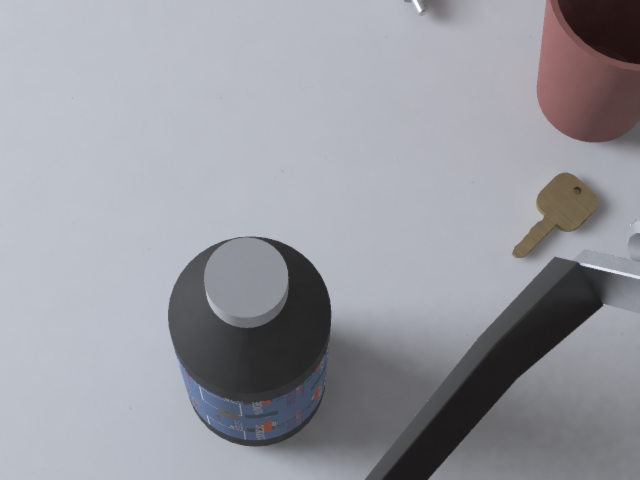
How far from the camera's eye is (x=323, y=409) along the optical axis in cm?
63.8

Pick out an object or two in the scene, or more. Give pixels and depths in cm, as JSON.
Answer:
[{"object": "key", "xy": [559, 210], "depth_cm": 66.8}]

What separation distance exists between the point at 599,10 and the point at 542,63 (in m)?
0.04

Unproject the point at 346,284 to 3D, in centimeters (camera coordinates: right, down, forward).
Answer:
(1.2, 2.1, 65.8)

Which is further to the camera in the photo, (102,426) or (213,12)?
(213,12)

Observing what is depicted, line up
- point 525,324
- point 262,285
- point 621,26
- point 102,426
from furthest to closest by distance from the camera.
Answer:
point 621,26, point 102,426, point 262,285, point 525,324

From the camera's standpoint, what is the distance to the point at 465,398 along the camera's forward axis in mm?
375

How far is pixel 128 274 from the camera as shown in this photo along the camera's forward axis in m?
0.66

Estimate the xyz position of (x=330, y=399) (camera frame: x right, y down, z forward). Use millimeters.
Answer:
(5, 72, 640)

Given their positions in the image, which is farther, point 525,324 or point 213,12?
point 213,12

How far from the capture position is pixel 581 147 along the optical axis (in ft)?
2.24

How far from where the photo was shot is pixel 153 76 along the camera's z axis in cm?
69.2

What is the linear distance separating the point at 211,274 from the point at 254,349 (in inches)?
1.44

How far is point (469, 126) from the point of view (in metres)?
0.69

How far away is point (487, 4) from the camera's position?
70.9cm

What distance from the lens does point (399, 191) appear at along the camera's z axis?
2.212ft

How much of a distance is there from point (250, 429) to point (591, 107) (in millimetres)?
211

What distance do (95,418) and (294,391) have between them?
4.86 inches
